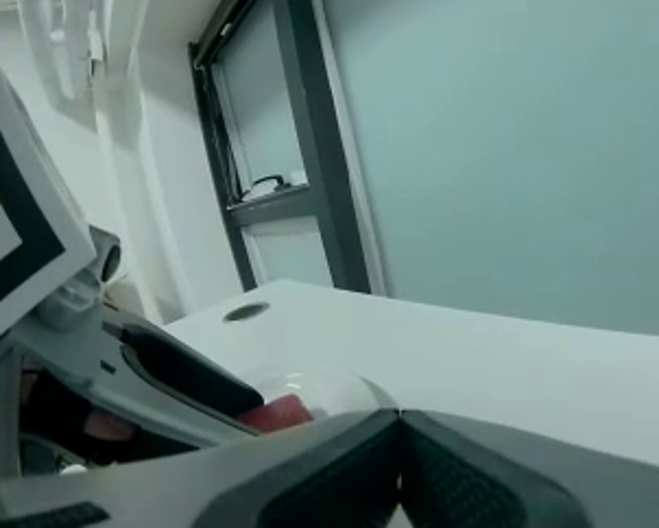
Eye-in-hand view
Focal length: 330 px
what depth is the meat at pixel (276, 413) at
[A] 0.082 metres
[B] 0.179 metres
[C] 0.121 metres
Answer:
B
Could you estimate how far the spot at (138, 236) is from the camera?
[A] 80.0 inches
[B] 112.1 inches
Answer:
A
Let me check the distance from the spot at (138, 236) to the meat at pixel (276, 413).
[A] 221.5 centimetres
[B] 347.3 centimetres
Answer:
A
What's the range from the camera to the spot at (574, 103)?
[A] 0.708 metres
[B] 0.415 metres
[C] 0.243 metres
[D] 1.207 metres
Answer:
B
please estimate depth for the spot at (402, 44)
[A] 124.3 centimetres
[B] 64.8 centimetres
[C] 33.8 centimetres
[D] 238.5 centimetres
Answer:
B
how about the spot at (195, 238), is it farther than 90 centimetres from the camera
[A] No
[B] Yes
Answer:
B
